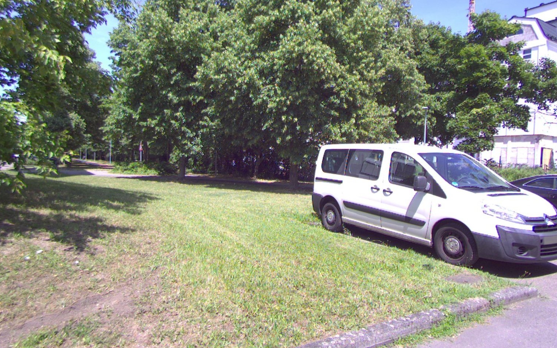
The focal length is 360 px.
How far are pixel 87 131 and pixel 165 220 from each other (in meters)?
33.6

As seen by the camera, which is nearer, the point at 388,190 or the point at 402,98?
the point at 388,190

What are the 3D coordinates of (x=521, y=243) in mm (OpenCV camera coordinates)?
(3326, 909, 5202)

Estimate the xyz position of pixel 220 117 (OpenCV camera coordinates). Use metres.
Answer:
(-3.14, -2.91, 19.21)

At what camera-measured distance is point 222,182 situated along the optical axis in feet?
65.5

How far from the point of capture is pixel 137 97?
20816mm

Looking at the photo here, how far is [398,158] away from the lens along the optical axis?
8.76 meters

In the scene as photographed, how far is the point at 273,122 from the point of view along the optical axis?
14.8 m

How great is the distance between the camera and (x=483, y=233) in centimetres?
532

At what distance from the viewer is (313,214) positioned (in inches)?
349

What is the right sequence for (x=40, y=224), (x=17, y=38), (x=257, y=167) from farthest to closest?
(x=257, y=167)
(x=40, y=224)
(x=17, y=38)

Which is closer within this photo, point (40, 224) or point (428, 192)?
point (40, 224)

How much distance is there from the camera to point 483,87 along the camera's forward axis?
2302cm

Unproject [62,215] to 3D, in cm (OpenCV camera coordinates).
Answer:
(-302, 56, 493)

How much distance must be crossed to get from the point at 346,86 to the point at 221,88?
5755 mm

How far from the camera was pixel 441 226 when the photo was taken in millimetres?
5878

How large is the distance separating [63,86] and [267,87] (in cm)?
998

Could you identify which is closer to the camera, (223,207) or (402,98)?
(223,207)

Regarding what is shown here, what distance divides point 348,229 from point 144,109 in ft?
56.1

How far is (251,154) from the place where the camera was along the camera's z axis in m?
31.2

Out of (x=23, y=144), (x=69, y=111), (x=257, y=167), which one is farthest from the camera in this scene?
(x=69, y=111)

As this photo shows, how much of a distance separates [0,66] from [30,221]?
8.72 ft

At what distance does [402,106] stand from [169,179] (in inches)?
551
